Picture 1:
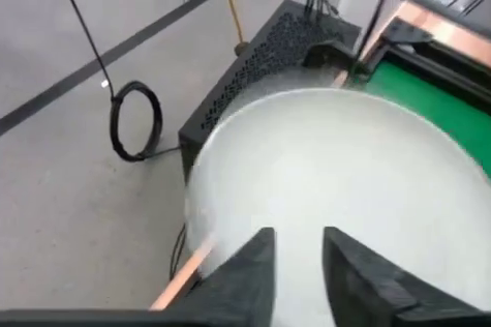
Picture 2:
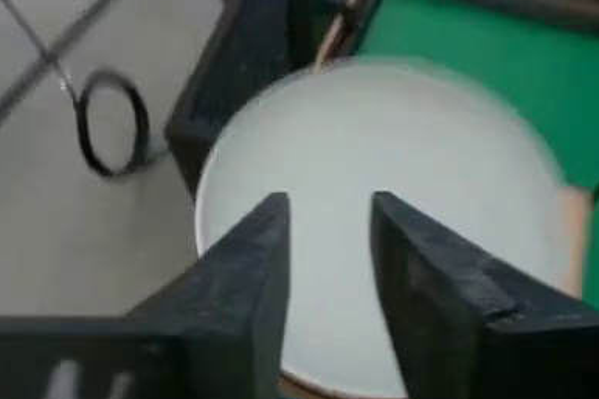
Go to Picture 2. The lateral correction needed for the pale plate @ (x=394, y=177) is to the right.
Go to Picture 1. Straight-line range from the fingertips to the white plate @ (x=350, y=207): 14.3 centimetres.
